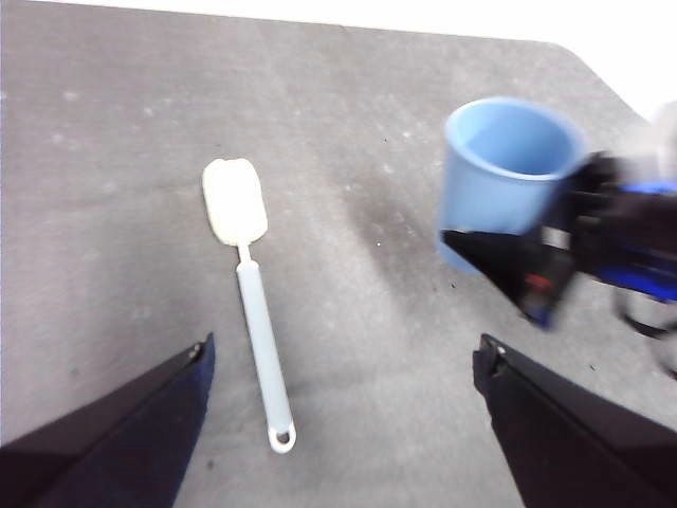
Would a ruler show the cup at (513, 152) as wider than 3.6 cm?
Yes.
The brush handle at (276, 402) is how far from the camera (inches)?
Approximately 14.6 in.
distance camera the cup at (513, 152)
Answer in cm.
Approximately 35.8 cm.
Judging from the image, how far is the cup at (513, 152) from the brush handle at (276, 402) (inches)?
Approximately 10.2 in.
